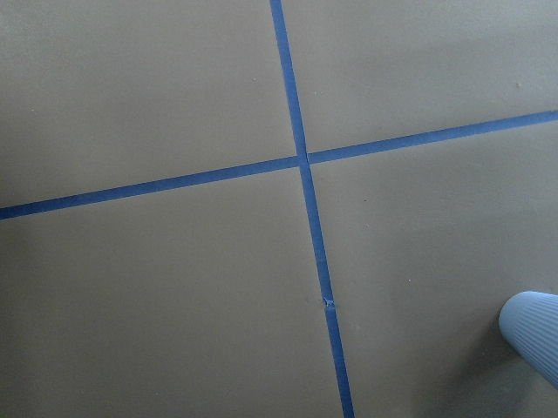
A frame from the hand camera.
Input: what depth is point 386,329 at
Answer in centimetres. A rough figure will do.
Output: About 37 centimetres from the camera.
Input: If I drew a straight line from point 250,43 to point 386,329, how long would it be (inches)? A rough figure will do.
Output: It comes to 11 inches.
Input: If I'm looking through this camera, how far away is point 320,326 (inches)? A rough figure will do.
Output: Its depth is about 15 inches.
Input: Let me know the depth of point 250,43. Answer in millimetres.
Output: 361 millimetres or so.
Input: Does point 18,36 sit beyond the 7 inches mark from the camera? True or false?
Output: true
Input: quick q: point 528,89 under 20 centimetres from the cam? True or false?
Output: false
